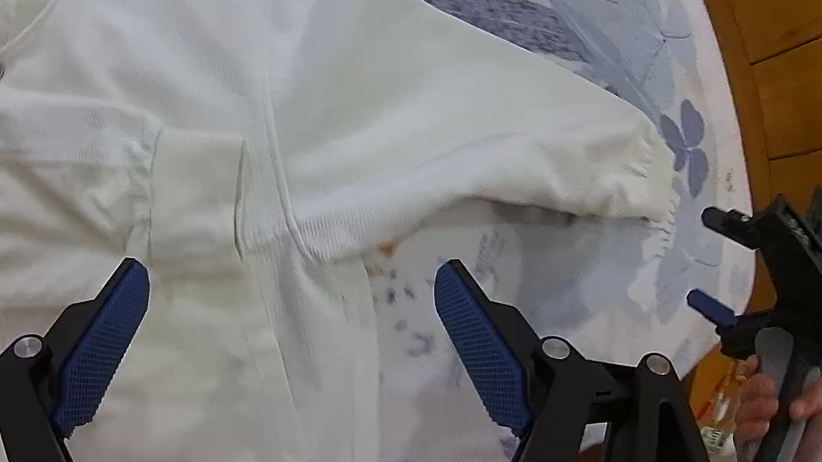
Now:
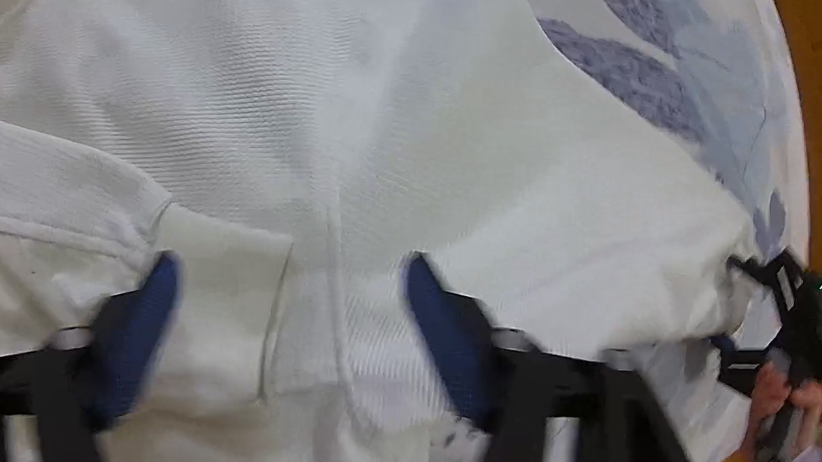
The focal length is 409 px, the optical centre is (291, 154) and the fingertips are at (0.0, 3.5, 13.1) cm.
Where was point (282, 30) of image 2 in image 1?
[226, 12]
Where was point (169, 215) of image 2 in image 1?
[164, 134]
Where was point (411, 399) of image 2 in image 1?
[341, 236]
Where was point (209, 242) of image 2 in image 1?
[192, 148]
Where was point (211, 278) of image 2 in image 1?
[195, 170]
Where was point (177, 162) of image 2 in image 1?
[165, 101]
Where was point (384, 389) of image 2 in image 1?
[320, 231]
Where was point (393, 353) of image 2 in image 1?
[324, 207]
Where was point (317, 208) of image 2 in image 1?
[258, 118]
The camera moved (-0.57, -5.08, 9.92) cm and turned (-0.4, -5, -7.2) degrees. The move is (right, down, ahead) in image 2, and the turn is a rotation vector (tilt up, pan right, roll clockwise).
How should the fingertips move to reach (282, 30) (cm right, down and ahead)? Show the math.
In image 1: (226, 12)
Lens distortion: too large to triangulate
Depth ≈ 19.0 cm
Right of the camera = (x − centre x) × depth ÷ focal length = (282 − 291) × 19.0 ÷ 409 = -0.4 cm
Down from the camera = (y − centre y) × depth ÷ focal length = (30 − 154) × 19.0 ÷ 409 = -5.8 cm
Offset = (right, down, depth) − fingertips = (-0.4, -5.8, 19.0) − (0.0, 3.5, 13.1) = (-0.4, -9.3, 5.9) cm
If I closed now, would that point be between the fingertips? no
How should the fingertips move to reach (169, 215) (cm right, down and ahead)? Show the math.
In image 1: (164, 134)
Lens distortion: small
Without the rotation = (164, 134) rotated by (0.4, 5, 7.2) degrees = (206, 118)
Disparity in y = 118 − 215 = -97 px
Pixels from centre = 118 − 154 = -36 px
Depth = (focal length × move down − pixels from centre × move ahead) ÷ disparity = (409 × (-5.08) − (-36) × 9.92) ÷ (-97) = (-2077.72 − (-357.12)) ÷ (-97) = -1720.6 ÷ (-97) = 17.7 cm
Right of the camera ≈ -5.5 cm
Down from the camera ≈ 2.7 cm
Offset = (right, down, depth) − fingertips = (-5.5, 2.7, 17.7) − (0.0, 3.5, 13.1) = (-5.5, -0.8, 4.6) cm
If I closed now, would that point be between the fingertips? no
